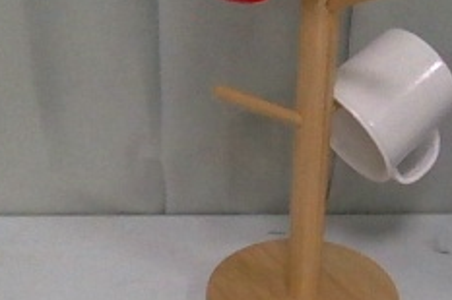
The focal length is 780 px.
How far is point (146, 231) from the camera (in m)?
0.59
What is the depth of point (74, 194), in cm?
58.8
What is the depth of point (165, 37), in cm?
49.6
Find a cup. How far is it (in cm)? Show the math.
Location: (396, 88)
Edges: (365, 177), (415, 34)
Span in pixels = sqrt((415 - 365)**2 + (177 - 34)**2) = 151 px
Actual span ~ 9.1 cm
Depth = focal length * actual span / span in pixels = 780 * 9.1 / 151 = 47.0 cm
